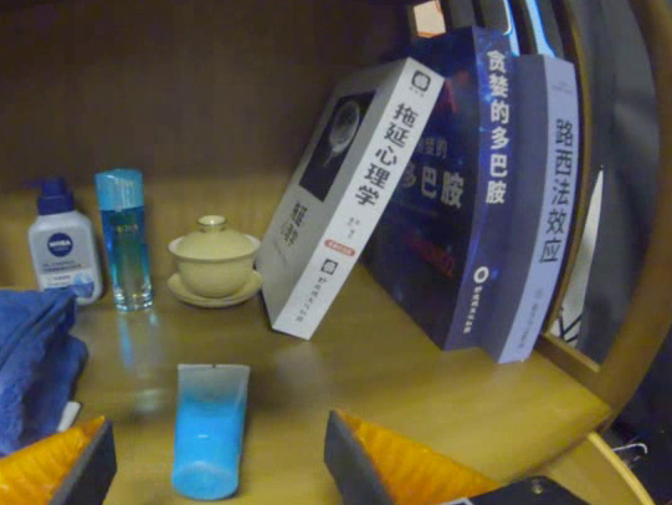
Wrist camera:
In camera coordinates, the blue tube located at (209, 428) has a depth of 167 mm.
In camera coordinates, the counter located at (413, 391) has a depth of 259 mm.
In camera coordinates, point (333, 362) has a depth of 285 mm.
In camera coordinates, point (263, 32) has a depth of 372 mm.
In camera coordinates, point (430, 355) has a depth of 303 mm.
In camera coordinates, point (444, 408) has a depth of 242 mm.
